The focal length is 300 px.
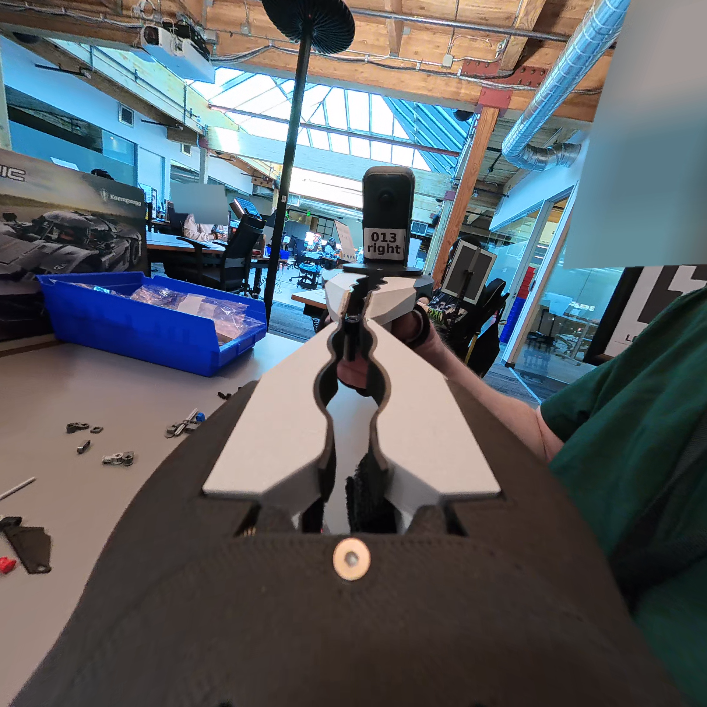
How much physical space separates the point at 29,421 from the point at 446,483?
1.452 ft

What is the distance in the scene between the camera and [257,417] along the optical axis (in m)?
0.08

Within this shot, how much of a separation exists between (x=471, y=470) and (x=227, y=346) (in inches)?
19.01

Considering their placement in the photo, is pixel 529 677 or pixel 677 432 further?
pixel 677 432

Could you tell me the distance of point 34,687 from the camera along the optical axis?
0.132 ft

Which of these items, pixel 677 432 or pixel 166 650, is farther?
pixel 677 432

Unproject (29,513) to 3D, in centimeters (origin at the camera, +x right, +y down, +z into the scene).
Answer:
(-24.8, 12.3, 22.8)

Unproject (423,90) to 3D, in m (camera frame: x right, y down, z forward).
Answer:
(0.823, -3.090, 3.479)

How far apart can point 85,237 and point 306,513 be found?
1.982 feet

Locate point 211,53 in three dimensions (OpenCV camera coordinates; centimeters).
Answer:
(-183.4, -387.4, 383.2)

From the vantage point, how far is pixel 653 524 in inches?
7.54

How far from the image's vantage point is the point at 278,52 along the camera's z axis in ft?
12.02

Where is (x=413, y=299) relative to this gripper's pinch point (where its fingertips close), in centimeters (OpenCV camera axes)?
(4.1, -2.1, 5.0)

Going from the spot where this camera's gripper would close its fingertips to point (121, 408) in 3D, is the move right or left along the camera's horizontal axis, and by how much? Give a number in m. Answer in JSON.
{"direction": "left", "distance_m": 0.287}

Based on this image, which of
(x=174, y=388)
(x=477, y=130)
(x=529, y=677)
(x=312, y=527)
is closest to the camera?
(x=529, y=677)

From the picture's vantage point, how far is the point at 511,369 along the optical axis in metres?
4.00

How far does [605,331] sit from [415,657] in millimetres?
674

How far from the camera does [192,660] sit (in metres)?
0.04

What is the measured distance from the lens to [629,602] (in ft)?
0.61

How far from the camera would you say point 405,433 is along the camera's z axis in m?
0.08

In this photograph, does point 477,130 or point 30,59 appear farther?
point 30,59

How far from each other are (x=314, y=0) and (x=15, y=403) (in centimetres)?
172.6

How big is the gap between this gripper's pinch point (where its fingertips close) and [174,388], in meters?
0.39

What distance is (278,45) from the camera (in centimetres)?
359.6

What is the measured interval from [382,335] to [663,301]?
0.61m

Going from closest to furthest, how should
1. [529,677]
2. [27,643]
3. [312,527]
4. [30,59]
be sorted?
[529,677]
[27,643]
[312,527]
[30,59]

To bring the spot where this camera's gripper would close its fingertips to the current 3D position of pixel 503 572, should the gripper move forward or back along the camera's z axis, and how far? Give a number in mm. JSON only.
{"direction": "back", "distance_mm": 104}
